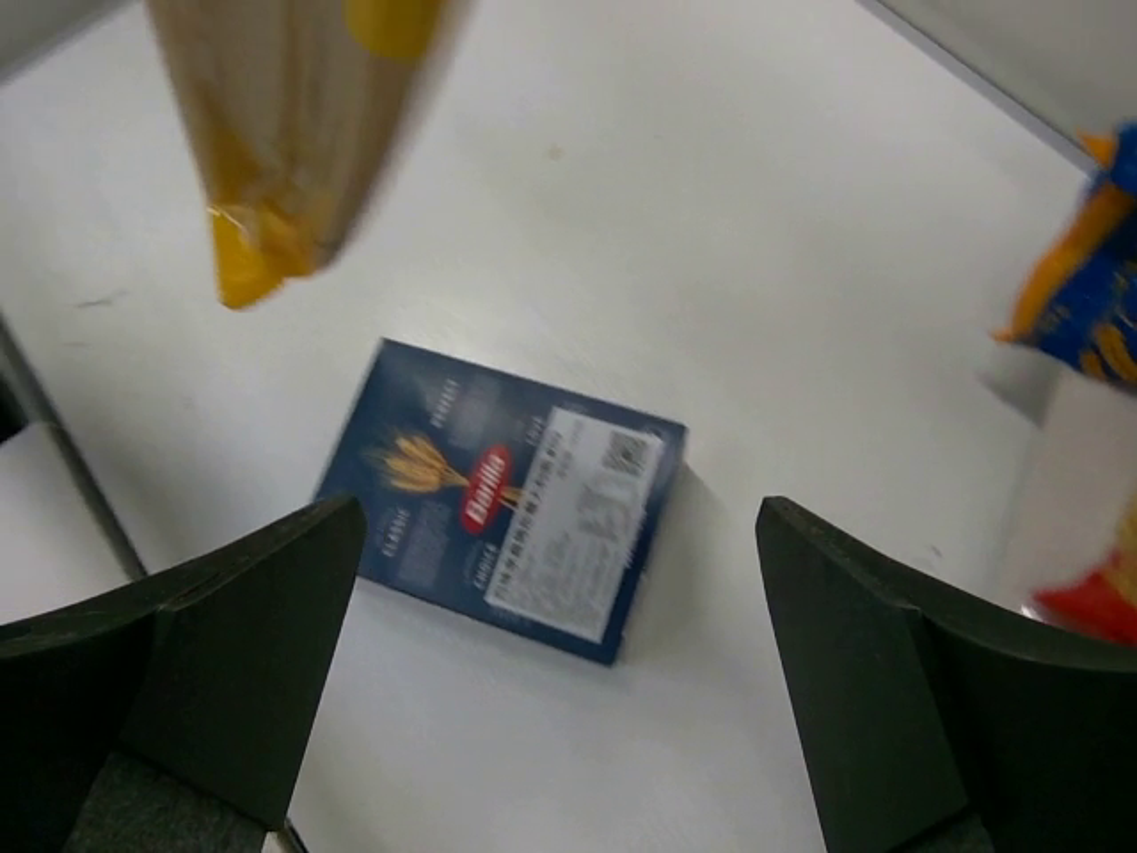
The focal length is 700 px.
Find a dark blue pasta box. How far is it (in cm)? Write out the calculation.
Location: (510, 493)
Edges: (340, 444), (649, 546)
Apparent size = √((649 − 340)² + (546 − 444)²) = 325 px
Actual size ≈ 19.1 cm
Depth = focal length × actual size ÷ apparent size = 700 × 19.1 ÷ 325 = 41.1 cm
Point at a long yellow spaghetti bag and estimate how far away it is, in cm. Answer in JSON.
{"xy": [290, 87], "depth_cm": 17.2}
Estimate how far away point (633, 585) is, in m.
0.37
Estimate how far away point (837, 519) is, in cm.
44.9
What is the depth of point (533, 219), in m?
0.54
